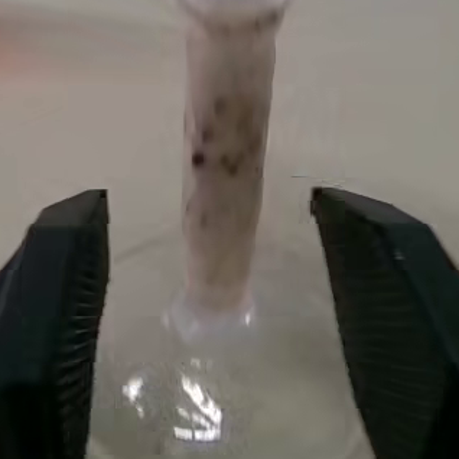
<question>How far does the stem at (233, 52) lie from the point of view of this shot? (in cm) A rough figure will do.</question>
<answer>Roughly 8 cm.</answer>
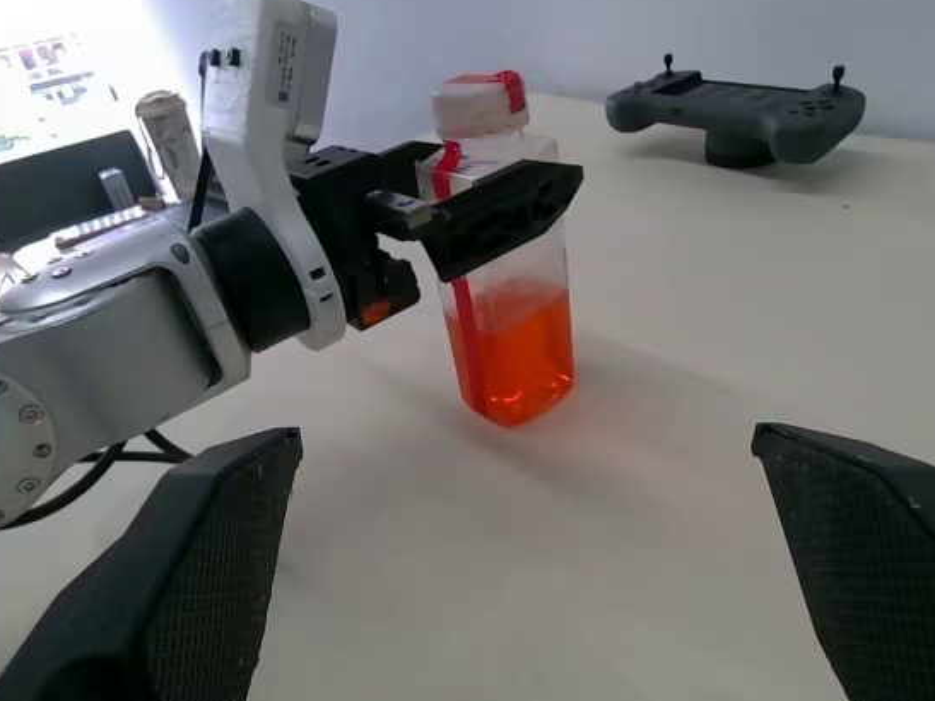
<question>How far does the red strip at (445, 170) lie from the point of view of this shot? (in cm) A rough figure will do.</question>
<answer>Roughly 26 cm.</answer>
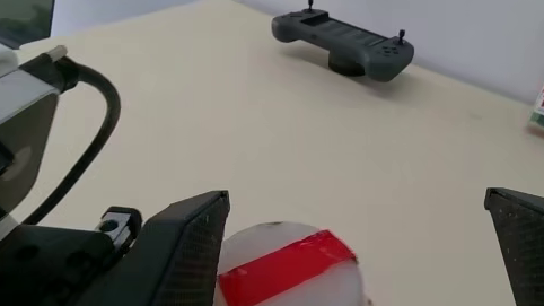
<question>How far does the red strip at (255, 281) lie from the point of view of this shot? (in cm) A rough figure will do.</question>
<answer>Roughly 10 cm.</answer>
